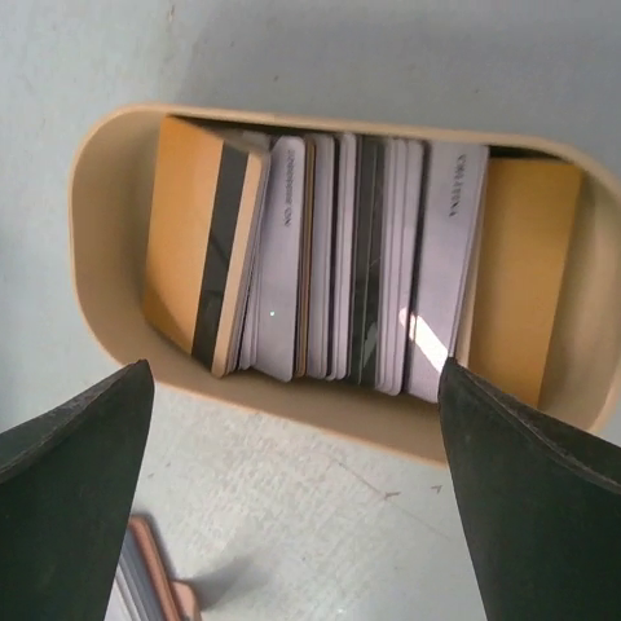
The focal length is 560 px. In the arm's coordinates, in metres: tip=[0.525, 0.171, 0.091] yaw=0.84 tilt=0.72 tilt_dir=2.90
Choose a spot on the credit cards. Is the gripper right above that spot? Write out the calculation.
Credit cards: at (356, 247)
Going straight down, the gripper lands at: (347, 325)
Offset right in the picture ≈ 0.003 m
Offset up in the picture ≈ 0.027 m
Picture right, in the arm's axes = (cos(yaw), sin(yaw)) = (cos(0.84), sin(0.84)) = (0.667, 0.745)
Picture up, in the arm's axes = (-sin(yaw), cos(yaw)) = (-0.745, 0.667)
Move = offset right × picture right + offset up × picture up = 0.003 × (0.667, 0.745) + 0.027 × (-0.745, 0.667) = (-0.018, 0.020) m
New position = tip + move = (0.525, 0.171) + (-0.018, 0.020) = (0.507, 0.191) m
Length of the move = √((-0.018)² + 0.020²) = 0.027 m
Lined up (within 0.02 m)? 0.027 ≥ 0.02, so no
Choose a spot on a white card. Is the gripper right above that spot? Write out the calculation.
White card: at (444, 247)
Going straight down, the gripper lands at: (347, 325)
Offset right in the picture ≈ 0.031 m
Offset up in the picture ≈ 0.029 m
Picture right, in the arm's axes = (cos(yaw), sin(yaw)) = (cos(0.84), sin(0.84)) = (0.667, 0.745)
Picture up, in the arm's axes = (-sin(yaw), cos(yaw)) = (-0.745, 0.667)
Move = offset right × picture right + offset up × picture up = 0.031 × (0.667, 0.745) + 0.029 × (-0.745, 0.667) = (-0.001, 0.042) m
New position = tip + move = (0.525, 0.171) + (-0.001, 0.042) = (0.524, 0.213) m
Length of the move = √((-0.001)² + 0.042²) = 0.042 m
Lined up (within 0.02 m)? 0.042 ≥ 0.02, so no
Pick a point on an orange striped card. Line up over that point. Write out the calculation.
Orange striped card: at (193, 247)
Going straight down, the gripper lands at: (347, 325)
Offset right in the picture ≈ -0.059 m
Offset up in the picture ≈ 0.024 m
Picture right, in the arm's axes = (cos(yaw), sin(yaw)) = (cos(0.84), sin(0.84)) = (0.667, 0.745)
Picture up, in the arm's axes = (-sin(yaw), cos(yaw)) = (-0.745, 0.667)
Move = offset right × picture right + offset up × picture up = -0.059 × (0.667, 0.745) + 0.024 × (-0.745, 0.667) = (-0.057, -0.028) m
New position = tip + move = (0.525, 0.171) + (-0.057, -0.028) = (0.468, 0.143) m
Length of the move = √((-0.057)² + (-0.028)²) = 0.064 m
Already lined up (within 0.02 m)? 0.064 ≥ 0.02, so no
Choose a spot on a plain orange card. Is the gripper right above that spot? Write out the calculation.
Plain orange card: at (523, 272)
Going straight down, the gripper lands at: (347, 325)
Offset right in the picture ≈ 0.054 m
Offset up in the picture ≈ 0.022 m
Picture right, in the arm's axes = (cos(yaw), sin(yaw)) = (cos(0.84), sin(0.84)) = (0.667, 0.745)
Picture up, in the arm's axes = (-sin(yaw), cos(yaw)) = (-0.745, 0.667)
Move = offset right × picture right + offset up × picture up = 0.054 × (0.667, 0.745) + 0.022 × (-0.745, 0.667) = (0.020, 0.055) m
New position = tip + move = (0.525, 0.171) + (0.020, 0.055) = (0.545, 0.226) m
Length of the move = √(0.020² + 0.055²) = 0.059 m
Lined up (within 0.02 m)? 0.059 ≥ 0.02, so no
